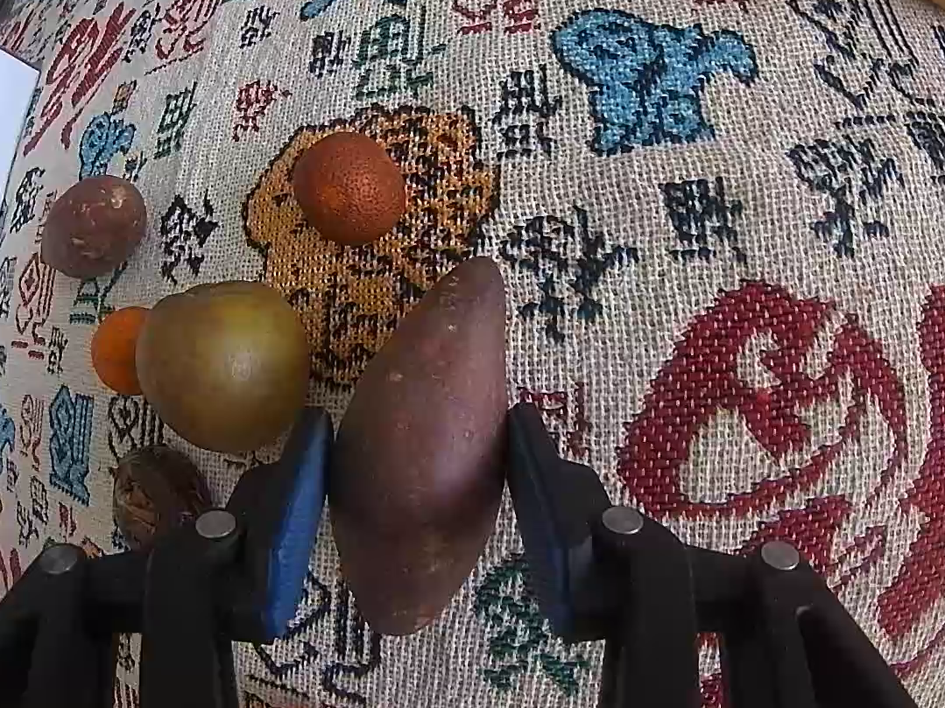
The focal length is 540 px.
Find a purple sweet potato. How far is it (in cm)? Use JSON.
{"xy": [424, 450], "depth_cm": 9.9}
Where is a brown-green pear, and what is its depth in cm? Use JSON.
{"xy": [223, 364], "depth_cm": 12.3}
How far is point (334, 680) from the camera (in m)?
0.128
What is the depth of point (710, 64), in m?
0.127
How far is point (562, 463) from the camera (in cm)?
9.4
